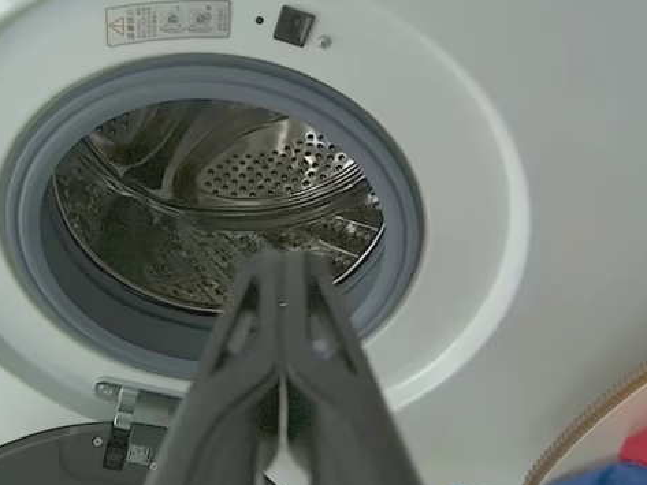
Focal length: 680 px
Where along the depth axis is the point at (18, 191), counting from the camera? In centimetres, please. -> ~49.7 centimetres
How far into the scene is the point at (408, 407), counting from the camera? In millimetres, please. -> ~656 millimetres
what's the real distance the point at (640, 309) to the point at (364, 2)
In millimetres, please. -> ~362 millimetres
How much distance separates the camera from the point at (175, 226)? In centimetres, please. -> ~96.1 centimetres
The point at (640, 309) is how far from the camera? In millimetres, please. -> ~586 millimetres
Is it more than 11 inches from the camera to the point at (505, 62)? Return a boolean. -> true
